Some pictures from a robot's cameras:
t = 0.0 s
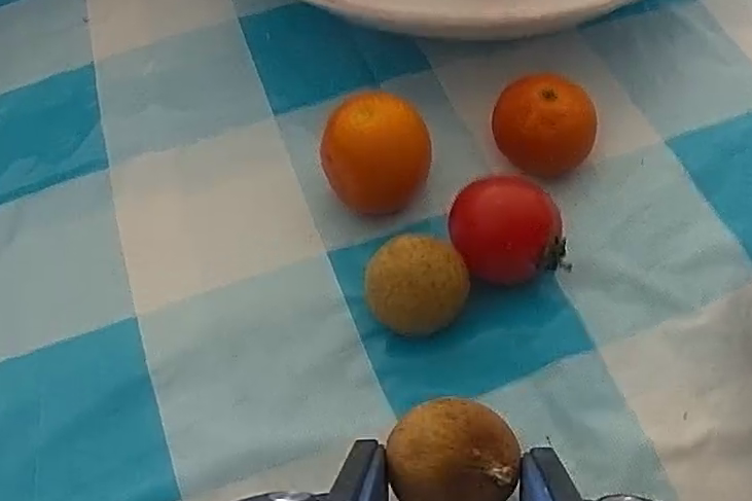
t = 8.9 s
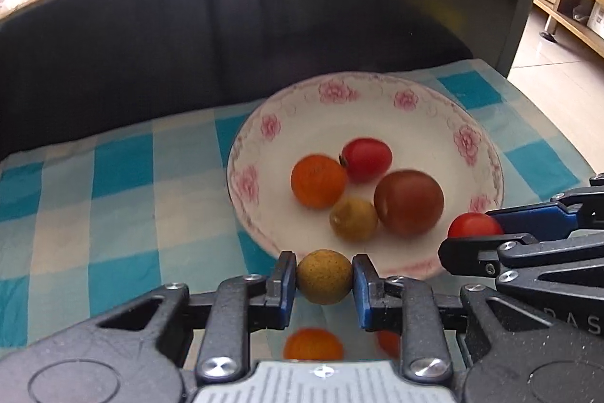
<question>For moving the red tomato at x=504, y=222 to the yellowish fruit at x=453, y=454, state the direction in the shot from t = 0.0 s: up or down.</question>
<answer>down</answer>
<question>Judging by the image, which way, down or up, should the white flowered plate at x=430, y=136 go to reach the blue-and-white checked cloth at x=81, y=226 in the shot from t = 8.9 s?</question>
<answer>down</answer>
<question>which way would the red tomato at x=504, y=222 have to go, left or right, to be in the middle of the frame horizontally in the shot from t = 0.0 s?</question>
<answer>left</answer>
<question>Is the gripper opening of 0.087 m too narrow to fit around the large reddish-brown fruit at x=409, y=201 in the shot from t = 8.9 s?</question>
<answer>No</answer>
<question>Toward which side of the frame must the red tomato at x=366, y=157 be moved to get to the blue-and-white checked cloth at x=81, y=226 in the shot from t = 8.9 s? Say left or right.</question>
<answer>left</answer>
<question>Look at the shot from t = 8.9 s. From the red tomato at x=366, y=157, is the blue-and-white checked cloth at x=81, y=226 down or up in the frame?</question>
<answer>down</answer>
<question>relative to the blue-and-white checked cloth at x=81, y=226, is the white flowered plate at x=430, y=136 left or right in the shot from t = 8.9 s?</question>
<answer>right</answer>
